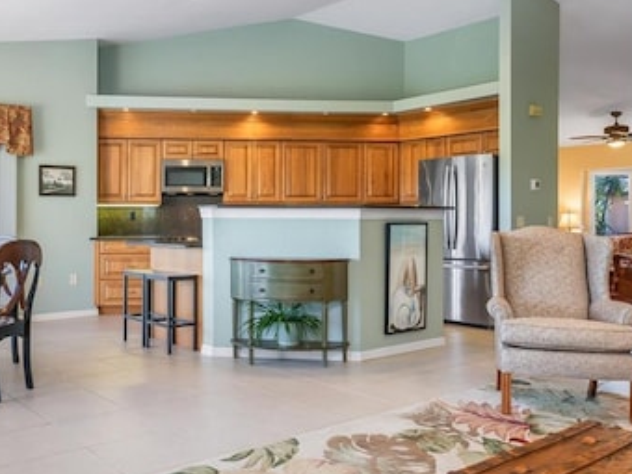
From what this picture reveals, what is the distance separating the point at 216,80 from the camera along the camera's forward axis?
7882mm

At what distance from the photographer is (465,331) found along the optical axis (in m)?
6.76

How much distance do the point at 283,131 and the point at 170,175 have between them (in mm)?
1553

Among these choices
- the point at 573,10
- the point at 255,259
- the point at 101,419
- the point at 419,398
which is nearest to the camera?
the point at 101,419

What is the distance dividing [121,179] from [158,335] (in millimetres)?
2581

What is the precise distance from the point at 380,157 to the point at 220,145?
6.83 feet

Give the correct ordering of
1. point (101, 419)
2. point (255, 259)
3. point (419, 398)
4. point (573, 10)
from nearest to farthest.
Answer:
point (101, 419), point (419, 398), point (255, 259), point (573, 10)

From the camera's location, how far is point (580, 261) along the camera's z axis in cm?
443

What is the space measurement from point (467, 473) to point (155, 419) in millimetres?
1894

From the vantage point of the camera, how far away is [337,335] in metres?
5.07

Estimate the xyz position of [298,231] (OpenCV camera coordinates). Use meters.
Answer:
(-0.15, -0.04, 5.06)

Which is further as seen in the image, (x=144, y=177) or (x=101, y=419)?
(x=144, y=177)

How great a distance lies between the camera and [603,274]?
434 centimetres

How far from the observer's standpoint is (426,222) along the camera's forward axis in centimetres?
553

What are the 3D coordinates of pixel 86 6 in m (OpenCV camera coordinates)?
(-2.08, -2.09, 5.65)

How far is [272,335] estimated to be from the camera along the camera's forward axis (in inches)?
198

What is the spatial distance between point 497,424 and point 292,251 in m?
2.04

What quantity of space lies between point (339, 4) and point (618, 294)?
17.5 feet

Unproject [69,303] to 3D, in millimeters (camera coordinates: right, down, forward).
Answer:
(-2737, 745, 6947)

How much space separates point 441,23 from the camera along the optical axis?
7.89 metres

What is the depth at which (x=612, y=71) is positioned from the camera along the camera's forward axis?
9.37 m

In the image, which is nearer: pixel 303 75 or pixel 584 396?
pixel 584 396

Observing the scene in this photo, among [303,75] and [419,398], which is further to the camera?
[303,75]
